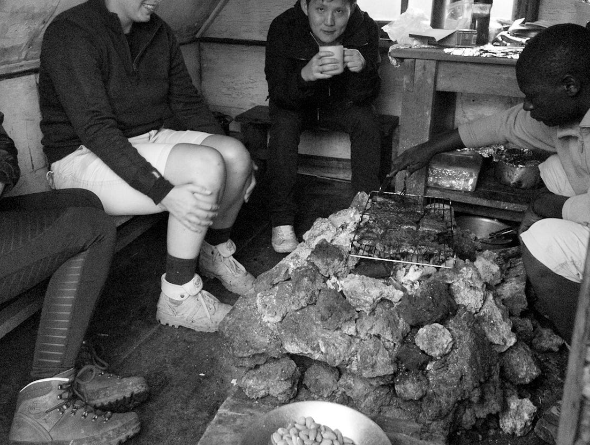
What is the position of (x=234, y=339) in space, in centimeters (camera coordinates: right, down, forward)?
(-23, 43, 249)

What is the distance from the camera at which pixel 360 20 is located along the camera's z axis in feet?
11.6

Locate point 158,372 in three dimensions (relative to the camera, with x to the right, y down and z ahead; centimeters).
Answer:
(-52, 57, 253)

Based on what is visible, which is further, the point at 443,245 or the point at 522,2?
the point at 522,2

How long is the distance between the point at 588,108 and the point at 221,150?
1.41 metres

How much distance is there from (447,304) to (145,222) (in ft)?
4.33

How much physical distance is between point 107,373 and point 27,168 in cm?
131

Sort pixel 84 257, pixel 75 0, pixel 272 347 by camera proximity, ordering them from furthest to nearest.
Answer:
pixel 75 0 > pixel 272 347 > pixel 84 257

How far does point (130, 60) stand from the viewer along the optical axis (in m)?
2.72

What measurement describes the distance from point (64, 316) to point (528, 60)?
1801mm

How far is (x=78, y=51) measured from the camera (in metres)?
2.45

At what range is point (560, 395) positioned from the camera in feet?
7.97

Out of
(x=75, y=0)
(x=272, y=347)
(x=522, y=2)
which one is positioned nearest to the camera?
(x=272, y=347)

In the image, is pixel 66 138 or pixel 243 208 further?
pixel 243 208

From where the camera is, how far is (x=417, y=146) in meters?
3.08

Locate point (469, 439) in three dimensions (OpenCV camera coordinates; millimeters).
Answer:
(556, 697, 2296)

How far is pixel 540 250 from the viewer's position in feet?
7.51

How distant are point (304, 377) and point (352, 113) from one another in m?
1.63

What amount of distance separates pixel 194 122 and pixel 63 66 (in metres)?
0.77

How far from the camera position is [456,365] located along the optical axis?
2.29 meters

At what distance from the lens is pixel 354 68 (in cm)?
339

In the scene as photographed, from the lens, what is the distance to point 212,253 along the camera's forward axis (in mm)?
3094
